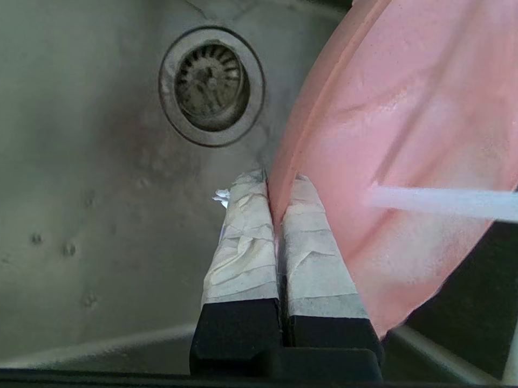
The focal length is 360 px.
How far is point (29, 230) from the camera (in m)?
0.27
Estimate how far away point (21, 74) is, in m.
0.25
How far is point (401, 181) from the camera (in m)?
0.18
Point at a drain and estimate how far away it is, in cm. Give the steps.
Location: (211, 74)
Opposite edges: (212, 28), (212, 146)
Apparent span = 146 - 28 = 118 px
True span ≈ 10.7 cm
Distance = focal length * true span / apparent span = 360 * 10.7 / 118 = 32.6 cm
